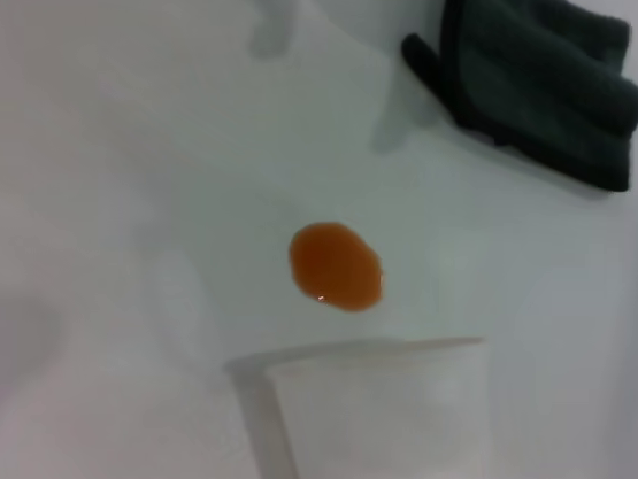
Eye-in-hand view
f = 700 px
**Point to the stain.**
(x=335, y=267)

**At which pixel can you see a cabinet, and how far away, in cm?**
No cabinet in view.

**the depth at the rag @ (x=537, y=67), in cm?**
Roughly 32.7 cm.

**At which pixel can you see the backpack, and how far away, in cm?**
Not in the image.

